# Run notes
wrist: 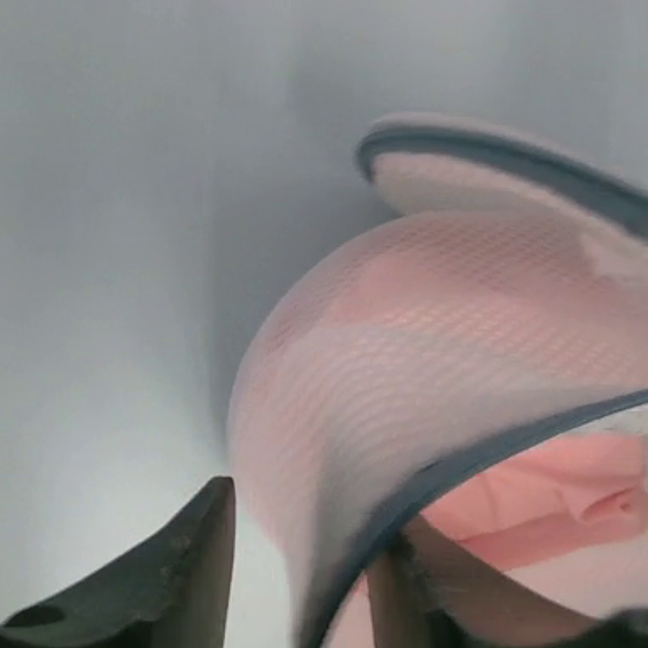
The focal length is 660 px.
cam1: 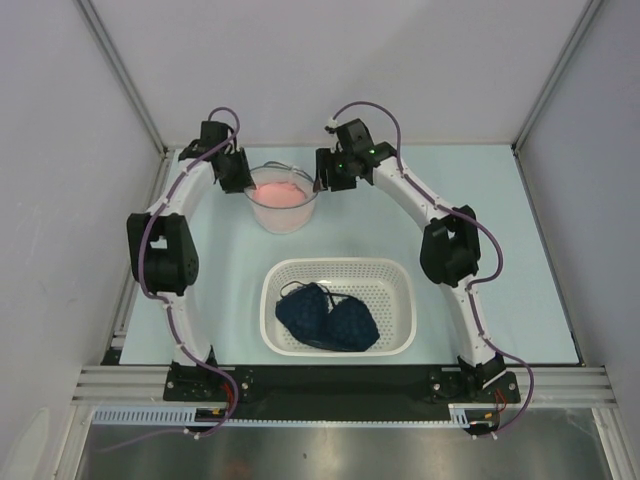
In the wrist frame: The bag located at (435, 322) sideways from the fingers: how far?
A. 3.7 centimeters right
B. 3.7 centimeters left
A. 3.7 centimeters right
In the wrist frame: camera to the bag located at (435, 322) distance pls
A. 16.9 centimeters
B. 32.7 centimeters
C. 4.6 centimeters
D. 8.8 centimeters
A. 16.9 centimeters
